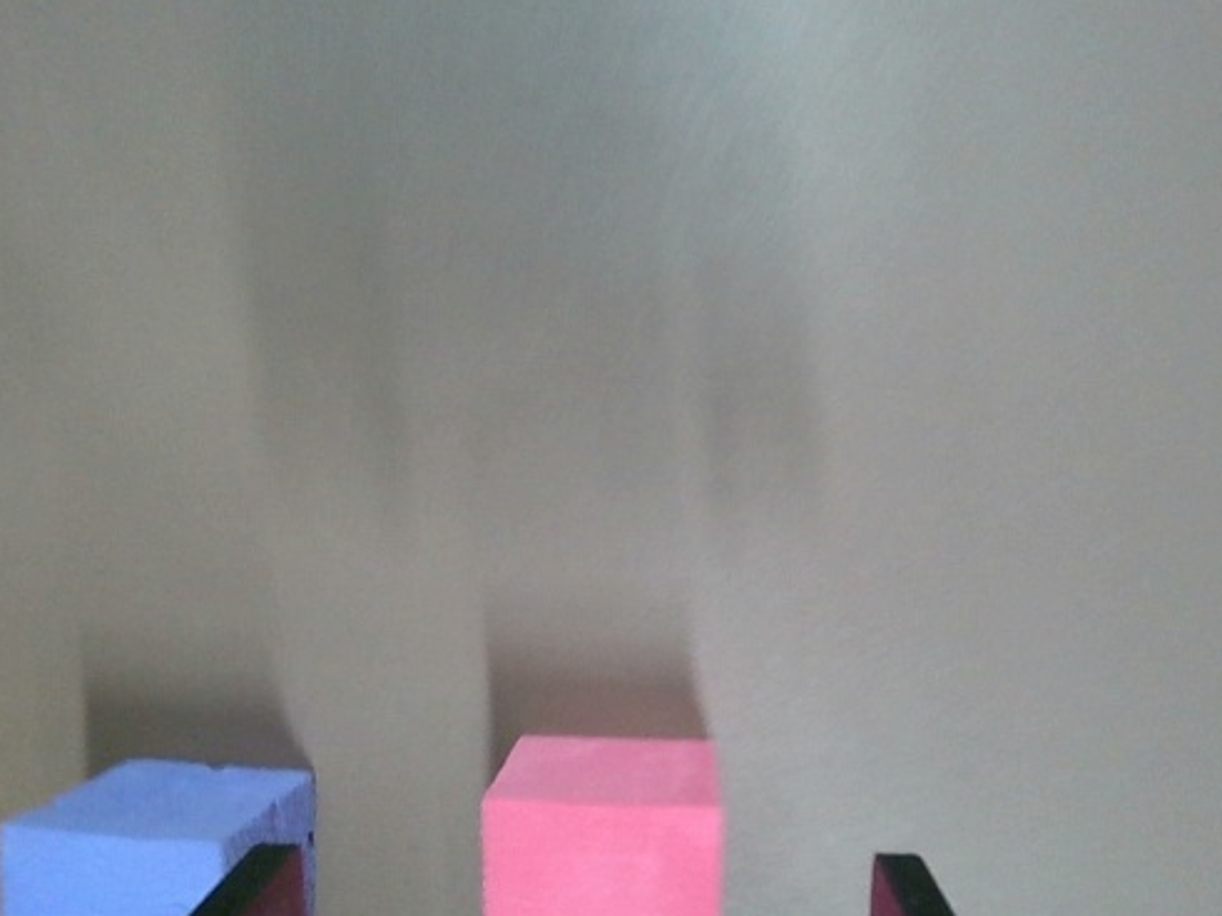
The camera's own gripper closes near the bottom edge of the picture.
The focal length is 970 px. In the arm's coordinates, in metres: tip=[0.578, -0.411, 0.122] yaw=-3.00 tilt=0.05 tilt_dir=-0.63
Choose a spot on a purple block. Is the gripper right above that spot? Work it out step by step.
Purple block: pixel (108, 864)
Going straight down, the gripper lands at: (631, 717)
Offset right in the image ≈ -0.130 m
Offset up in the image ≈ -0.022 m
Image right, in the arm's axes = (cos(yaw), sin(yaw)) = (cos(-3.00), sin(-3.00)) = (-0.990, -0.141)
Image up, in the arm's axes = (-sin(yaw), cos(yaw)) = (0.141, -0.990)
Move = offset right × image right + offset up × image up = -0.130 × (-0.990, -0.141) + (-0.022) × (0.141, -0.990) = (0.126, 0.040) m
Goal = tip + move = (0.578, -0.411) + (0.126, 0.040) = (0.704, -0.371) m
Length of the move = √(0.126² + 0.040²) = 0.132 m
Lined up (within 0.02 m)? 0.132 ≥ 0.02, so no
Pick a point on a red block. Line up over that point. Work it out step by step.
Red block: pixel (601, 827)
Going straight down, the gripper lands at: (631, 717)
Offset right in the image ≈ -0.005 m
Offset up in the image ≈ -0.011 m
Image right, in the arm's axes = (cos(yaw), sin(yaw)) = (cos(-3.00), sin(-3.00)) = (-0.990, -0.141)
Image up, in the arm's axes = (-sin(yaw), cos(yaw)) = (0.141, -0.990)
Move = offset right × image right + offset up × image up = -0.005 × (-0.990, -0.141) + (-0.011) × (0.141, -0.990) = (0.003, 0.012) m
Goal = tip + move = (0.578, -0.411) + (0.003, 0.012) = (0.581, -0.399) m
Length of the move = √(0.003² + 0.012²) = 0.012 m
Lined up before moving (within 0.02 m)? 0.012 < 0.02, so yes
